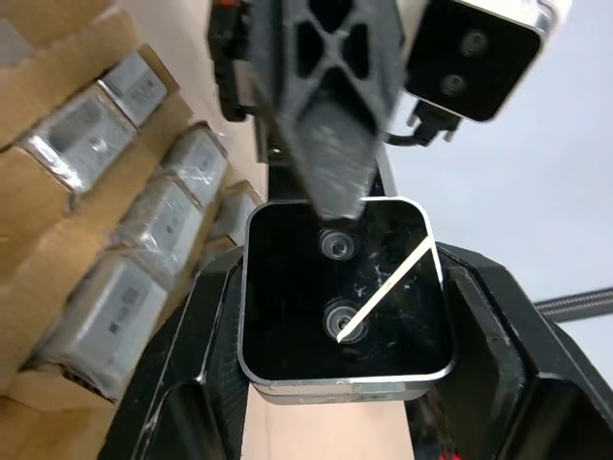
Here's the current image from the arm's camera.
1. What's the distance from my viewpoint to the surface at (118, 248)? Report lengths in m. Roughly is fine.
The camera is 0.15 m from the surface at (118, 248).
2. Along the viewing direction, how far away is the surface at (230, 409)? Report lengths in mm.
Estimated at 67 mm.
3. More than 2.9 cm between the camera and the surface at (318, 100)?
yes
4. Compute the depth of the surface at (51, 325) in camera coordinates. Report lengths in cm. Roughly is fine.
12 cm.
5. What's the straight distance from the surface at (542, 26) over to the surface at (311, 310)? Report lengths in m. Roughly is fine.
Straight line: 0.11 m.
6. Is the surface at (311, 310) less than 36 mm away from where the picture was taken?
no
